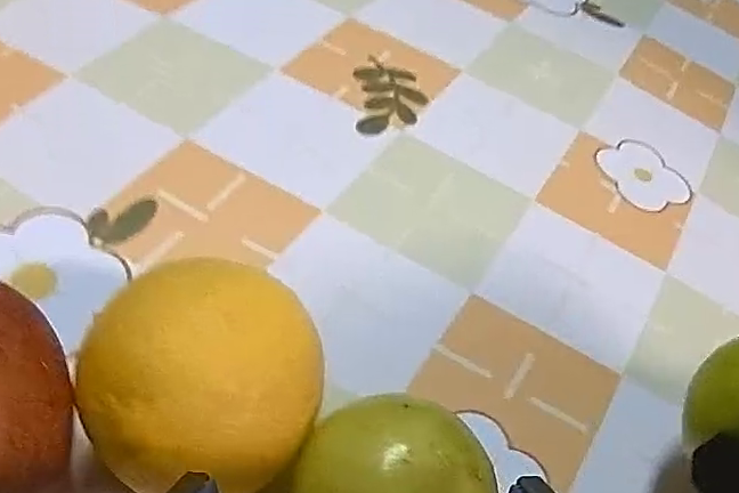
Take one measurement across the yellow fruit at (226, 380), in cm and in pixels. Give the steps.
True size ≈ 5.4 cm
Edge pixels: (76, 380), (322, 380)
Size in the image = 322 − 76 = 246 px
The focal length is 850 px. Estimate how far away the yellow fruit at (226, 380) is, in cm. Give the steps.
Distance from the camera = focal length × true size / size in the image = 850 × 5.4 / 246 = 18.7 cm
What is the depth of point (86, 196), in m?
0.258
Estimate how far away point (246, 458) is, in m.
0.175
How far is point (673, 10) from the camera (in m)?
0.432
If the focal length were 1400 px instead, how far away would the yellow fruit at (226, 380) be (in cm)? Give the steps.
Distance from the camera = focal length × true size / size in the image = 1400 × 5.4 / 246 = 30.7 cm
